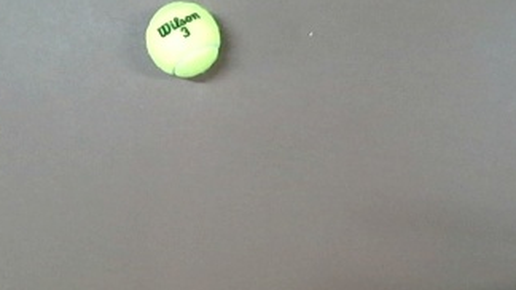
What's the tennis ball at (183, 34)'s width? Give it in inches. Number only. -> 2.7
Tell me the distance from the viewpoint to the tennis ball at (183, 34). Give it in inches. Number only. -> 22.1
